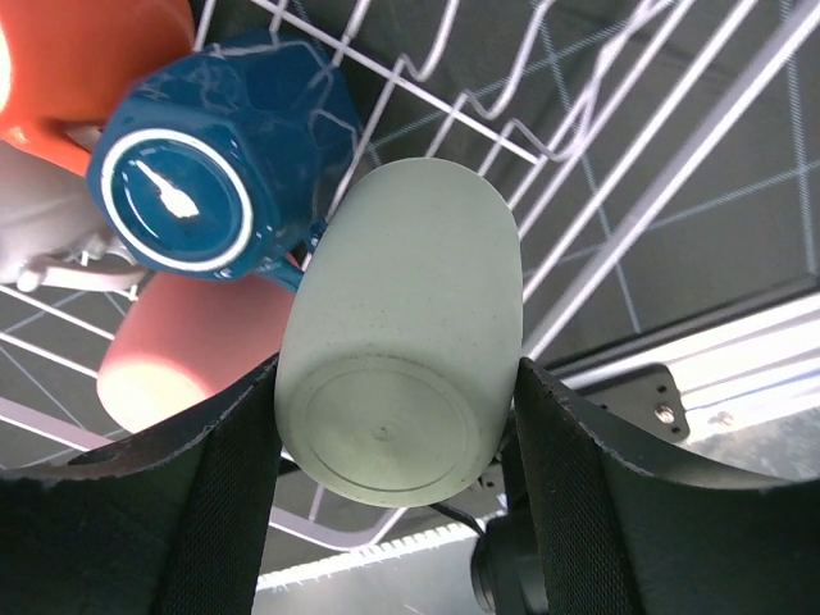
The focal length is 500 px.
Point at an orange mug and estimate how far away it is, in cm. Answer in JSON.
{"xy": [72, 54], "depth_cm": 16.7}
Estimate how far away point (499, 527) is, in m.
0.270
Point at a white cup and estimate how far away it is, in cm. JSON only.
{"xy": [402, 342], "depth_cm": 10.5}
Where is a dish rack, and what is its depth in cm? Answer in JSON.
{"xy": [554, 154], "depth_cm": 27.2}
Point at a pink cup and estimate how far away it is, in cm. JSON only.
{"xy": [195, 333], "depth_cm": 21.0}
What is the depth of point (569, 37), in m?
0.245
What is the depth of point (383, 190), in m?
0.151
